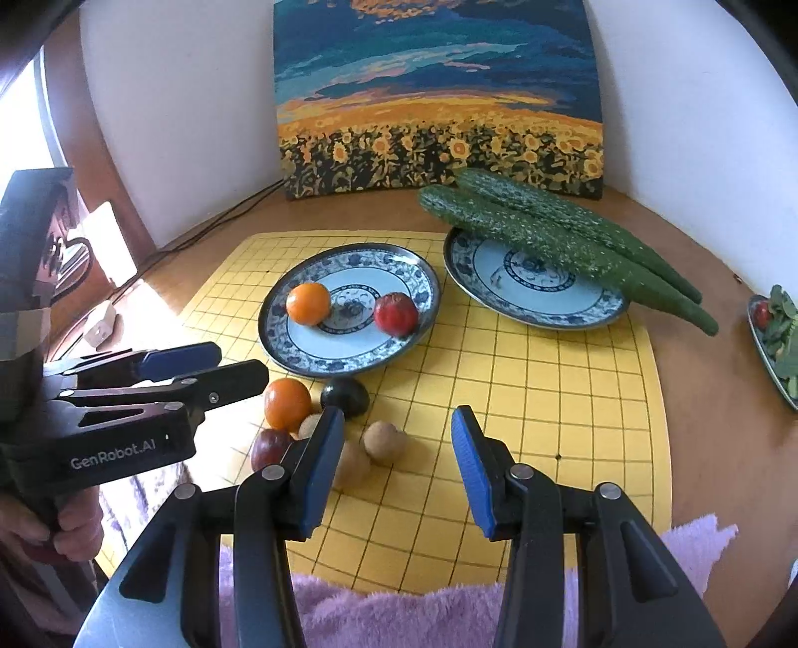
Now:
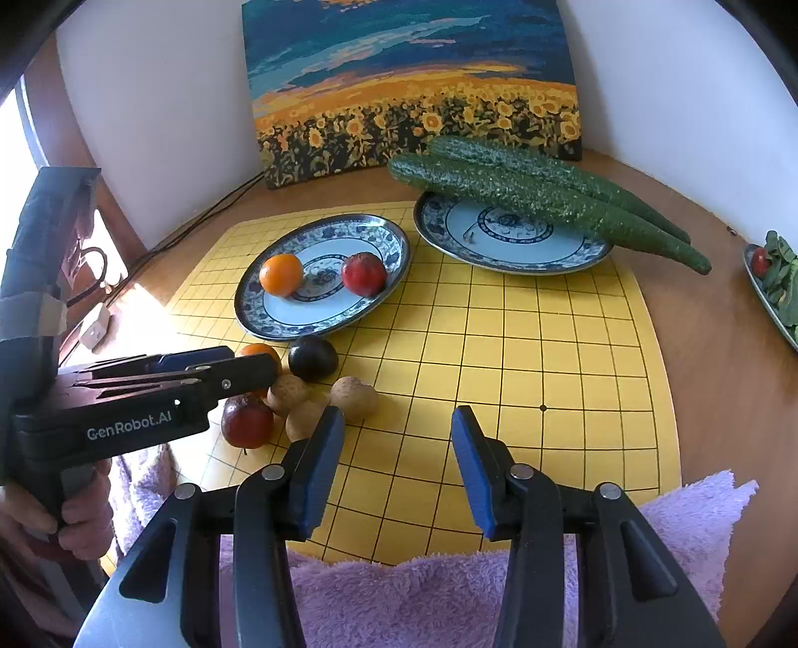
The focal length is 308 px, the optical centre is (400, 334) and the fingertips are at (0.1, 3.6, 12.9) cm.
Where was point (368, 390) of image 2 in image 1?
[402, 436]
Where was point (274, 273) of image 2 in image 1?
[302, 303]
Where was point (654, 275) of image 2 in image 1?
[664, 329]
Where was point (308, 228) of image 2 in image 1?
[333, 253]
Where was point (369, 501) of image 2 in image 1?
[399, 537]
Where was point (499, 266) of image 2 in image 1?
[525, 316]
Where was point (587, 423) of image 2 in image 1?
[595, 472]
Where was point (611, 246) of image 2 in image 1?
[629, 302]
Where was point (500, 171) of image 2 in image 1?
[532, 217]
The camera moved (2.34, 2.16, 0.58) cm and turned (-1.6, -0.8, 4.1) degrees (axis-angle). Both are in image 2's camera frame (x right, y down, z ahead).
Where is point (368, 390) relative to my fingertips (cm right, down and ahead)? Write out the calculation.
Match in image 1: (402, 436)
Lens distortion: small
Without the rotation = (402, 436) rotated by (1.6, 0.8, -4.1) degrees = (413, 426)
Shift in x = 413 - 368 = 45 px
Pixels from centre = 413 - 400 = 13 px
Depth = (focal length · move right - pixels from centre · move ahead) / shift = (308 · 2.34 - 13 · 0.58) / 45 = (720.72 - 7.54) / 45 = 713.18 / 45 = 15.8 cm
Right of the camera = (x - centre x) · depth / focal length = (368 - 400) · 15.8 / 308 = -1.6 cm
Down from the camera = (y - centre y) · depth / focal length = (390 - 334) · 15.8 / 308 = 2.9 cm
From the fingertips = (right, down, depth) - fingertips = (-1.6, 2.9, 15.8) - (0.1, 3.6, 12.9) = (-1.7, -0.7, 2.9) cm
Is that point where the fingertips would close? no
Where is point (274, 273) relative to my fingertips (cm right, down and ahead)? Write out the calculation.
Match in image 1: (302, 303)
Lens distortion: too large to triangulate
Depth by eye ≈ 21.1 cm
Right of the camera ≈ -9.3 cm
Down from the camera ≈ -4.5 cm
From the fingertips = (right, down, depth) - fingertips = (-9.3, -4.5, 21.1) - (0.1, 3.6, 12.9) = (-9.4, -8.1, 8.2) cm
Is that point where the fingertips would close? no
